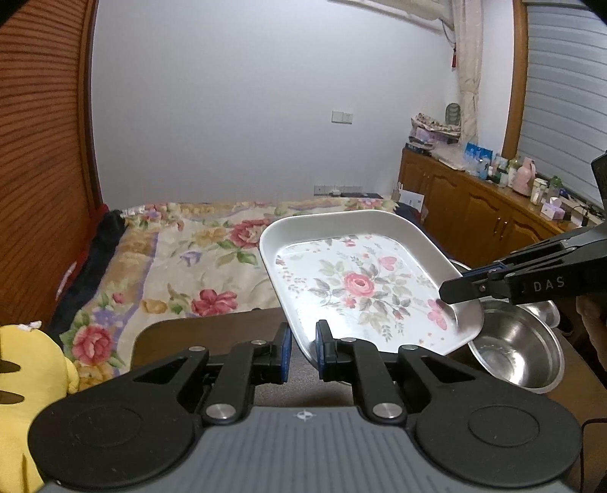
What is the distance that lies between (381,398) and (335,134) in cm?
212.3

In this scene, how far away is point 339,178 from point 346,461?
87.31 inches

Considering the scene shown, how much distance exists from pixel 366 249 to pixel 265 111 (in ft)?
5.985

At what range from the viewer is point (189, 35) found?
1256mm

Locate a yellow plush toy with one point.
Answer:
[27,383]

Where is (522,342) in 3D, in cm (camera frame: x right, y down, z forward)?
(30.8, 11.5, 31.0)

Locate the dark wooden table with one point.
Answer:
(213, 334)

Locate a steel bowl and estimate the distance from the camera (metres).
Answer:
(516, 349), 0.314 metres

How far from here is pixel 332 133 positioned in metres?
1.926

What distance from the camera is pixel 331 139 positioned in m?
1.953

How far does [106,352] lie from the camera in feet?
1.664

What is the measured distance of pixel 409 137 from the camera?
206.4cm

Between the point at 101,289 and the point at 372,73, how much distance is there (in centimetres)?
212.7

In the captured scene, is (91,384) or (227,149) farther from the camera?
(227,149)

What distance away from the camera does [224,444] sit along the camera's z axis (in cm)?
4.8

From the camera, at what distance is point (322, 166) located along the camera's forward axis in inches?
80.64

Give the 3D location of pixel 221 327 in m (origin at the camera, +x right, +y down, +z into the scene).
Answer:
(-0.111, 0.083, 0.346)

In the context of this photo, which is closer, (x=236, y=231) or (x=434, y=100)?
(x=236, y=231)

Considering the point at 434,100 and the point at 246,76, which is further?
the point at 434,100

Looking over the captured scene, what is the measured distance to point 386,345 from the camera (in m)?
0.172
